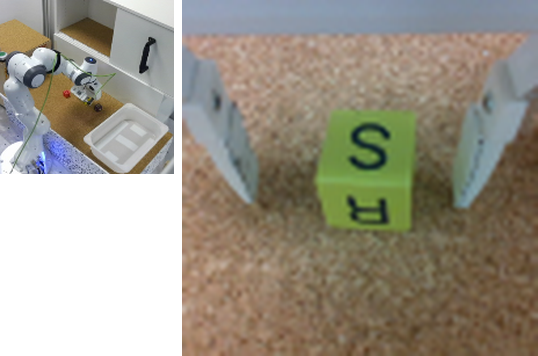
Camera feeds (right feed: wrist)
Q: What's the minimum gripper opening that fits around the yellow block at pixel (370, 171) in centimeters? Use a full sentence.
A: The yellow block at pixel (370, 171) is roughly 3.3cm across.
Q: camera to the yellow block at pixel (370, 171) distance pls
[centimeters] Use a full sentence.
A: The distance from the camera to the yellow block at pixel (370, 171) is 15.6cm.
